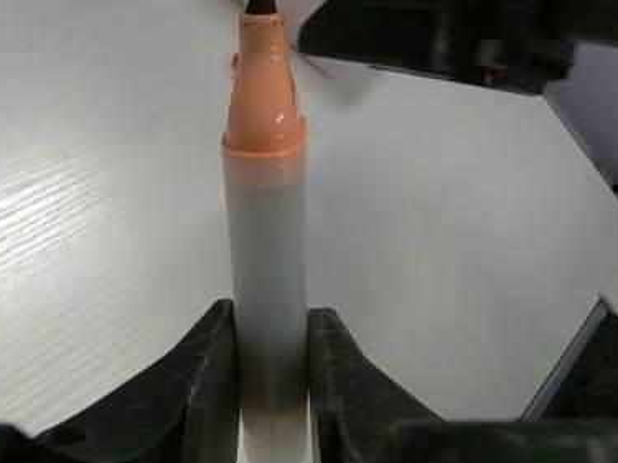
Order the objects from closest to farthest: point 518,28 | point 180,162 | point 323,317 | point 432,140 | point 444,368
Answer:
point 323,317 → point 518,28 → point 180,162 → point 444,368 → point 432,140

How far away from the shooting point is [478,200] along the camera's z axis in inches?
19.73

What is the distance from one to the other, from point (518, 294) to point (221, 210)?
24.3cm

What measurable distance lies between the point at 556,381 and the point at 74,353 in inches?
13.28

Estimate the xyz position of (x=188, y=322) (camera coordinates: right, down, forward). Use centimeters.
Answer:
(-6.1, 4.6, 32.6)

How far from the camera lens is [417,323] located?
0.412 m

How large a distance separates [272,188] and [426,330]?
32.6cm

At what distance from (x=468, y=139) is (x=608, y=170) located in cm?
24.4

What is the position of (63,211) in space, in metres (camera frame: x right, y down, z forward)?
(-0.120, -0.010, 0.314)

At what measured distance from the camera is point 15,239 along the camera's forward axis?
0.295 meters

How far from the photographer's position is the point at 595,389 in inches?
17.28

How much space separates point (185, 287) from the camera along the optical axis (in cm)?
33.3

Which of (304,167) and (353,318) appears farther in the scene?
(353,318)

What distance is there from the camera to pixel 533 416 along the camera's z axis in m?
0.437

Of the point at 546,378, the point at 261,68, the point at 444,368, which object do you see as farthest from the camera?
the point at 546,378

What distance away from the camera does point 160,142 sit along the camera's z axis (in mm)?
362

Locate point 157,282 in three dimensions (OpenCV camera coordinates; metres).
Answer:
(-0.077, 0.026, 0.325)

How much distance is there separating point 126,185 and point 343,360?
0.258 meters

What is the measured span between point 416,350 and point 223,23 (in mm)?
246

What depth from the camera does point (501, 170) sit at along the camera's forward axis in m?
0.534

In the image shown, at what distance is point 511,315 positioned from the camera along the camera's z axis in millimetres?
466

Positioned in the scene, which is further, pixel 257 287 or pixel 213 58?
pixel 213 58

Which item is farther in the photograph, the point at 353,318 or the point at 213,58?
the point at 213,58
